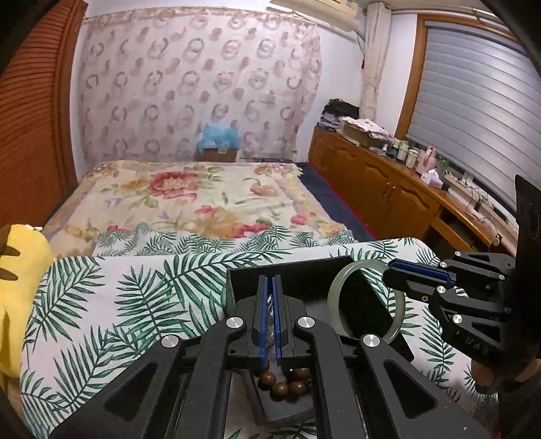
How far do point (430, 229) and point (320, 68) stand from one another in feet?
5.81

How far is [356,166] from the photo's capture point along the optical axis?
1.55 m

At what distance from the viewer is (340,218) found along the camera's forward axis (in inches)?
37.08

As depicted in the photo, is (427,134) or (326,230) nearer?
(326,230)

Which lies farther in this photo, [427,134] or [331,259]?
[427,134]

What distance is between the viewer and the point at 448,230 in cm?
87.5

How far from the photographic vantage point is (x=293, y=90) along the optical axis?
5.448ft

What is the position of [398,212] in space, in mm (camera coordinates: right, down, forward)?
(866, -116, 1217)

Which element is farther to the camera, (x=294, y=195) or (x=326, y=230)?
(x=294, y=195)

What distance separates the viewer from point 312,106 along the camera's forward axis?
1.84m

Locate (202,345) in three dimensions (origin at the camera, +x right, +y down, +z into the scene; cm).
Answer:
(-2.5, 4.2, 6.4)

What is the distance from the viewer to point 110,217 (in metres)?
0.64

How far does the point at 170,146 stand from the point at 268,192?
1.24 metres

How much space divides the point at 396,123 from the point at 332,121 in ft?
2.09

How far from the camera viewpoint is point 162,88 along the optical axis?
1293 millimetres

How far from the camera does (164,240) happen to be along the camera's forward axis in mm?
539

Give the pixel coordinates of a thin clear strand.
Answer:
[269,314]

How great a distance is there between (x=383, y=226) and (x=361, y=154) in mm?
605
